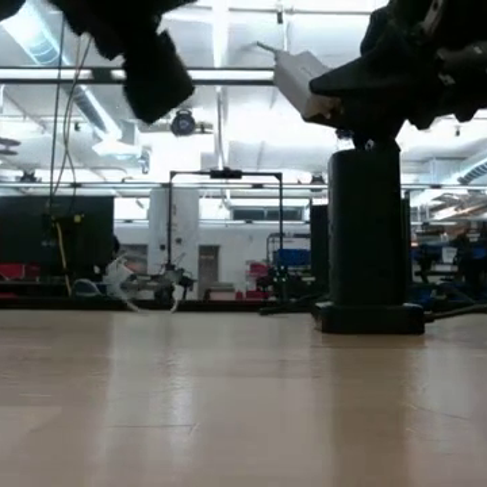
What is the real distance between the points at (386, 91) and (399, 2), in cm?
9.7
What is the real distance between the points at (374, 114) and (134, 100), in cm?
20.7
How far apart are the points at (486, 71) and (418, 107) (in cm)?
5.4
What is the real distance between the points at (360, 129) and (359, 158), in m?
0.075
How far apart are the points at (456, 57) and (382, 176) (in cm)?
11.7
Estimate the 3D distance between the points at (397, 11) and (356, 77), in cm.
9.0
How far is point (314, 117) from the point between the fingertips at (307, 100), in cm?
1.5
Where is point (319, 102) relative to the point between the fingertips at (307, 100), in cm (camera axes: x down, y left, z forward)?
-0.2, -1.2, 1.1
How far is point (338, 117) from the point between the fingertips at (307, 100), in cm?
2.9
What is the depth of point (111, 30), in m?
0.379
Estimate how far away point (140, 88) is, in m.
0.391
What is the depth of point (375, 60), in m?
0.342
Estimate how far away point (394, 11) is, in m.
0.375
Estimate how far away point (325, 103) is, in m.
0.362
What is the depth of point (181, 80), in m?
0.382
